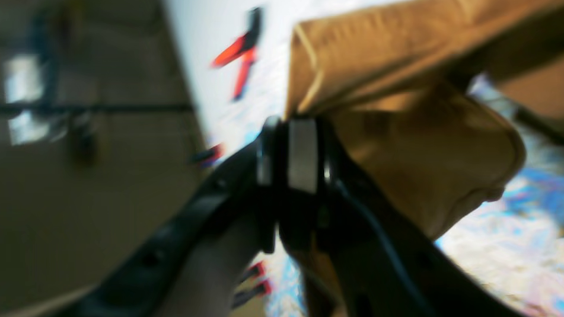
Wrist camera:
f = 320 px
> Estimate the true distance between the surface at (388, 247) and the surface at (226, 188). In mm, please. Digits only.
43
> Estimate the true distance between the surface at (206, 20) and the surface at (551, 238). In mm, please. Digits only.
838
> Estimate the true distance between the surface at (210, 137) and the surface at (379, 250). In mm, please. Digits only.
836
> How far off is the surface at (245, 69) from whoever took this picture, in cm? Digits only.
71.4
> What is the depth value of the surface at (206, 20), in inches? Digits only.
33.3
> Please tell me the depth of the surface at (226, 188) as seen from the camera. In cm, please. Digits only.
8.5
